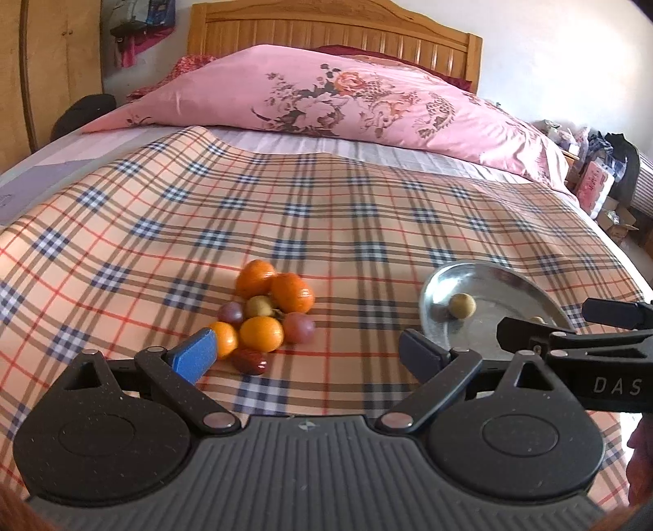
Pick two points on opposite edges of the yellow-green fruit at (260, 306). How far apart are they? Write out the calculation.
True size ≈ 2.6 cm
Opposite edges: (244, 308), (271, 305)
Size in pixels = sqrt((271 - 244)^2 + (308 - 305)^2) = 27 px
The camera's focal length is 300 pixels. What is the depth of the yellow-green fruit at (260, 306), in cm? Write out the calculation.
Distance = focal length * true size / size in pixels = 300 * 2.6 / 27 = 28.9 cm
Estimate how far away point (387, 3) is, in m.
1.392
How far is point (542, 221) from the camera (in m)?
0.473
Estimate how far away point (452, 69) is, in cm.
159.8
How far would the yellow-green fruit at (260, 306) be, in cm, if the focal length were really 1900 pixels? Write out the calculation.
Distance = focal length * true size / size in pixels = 1900 * 2.6 / 27 = 183.0 cm
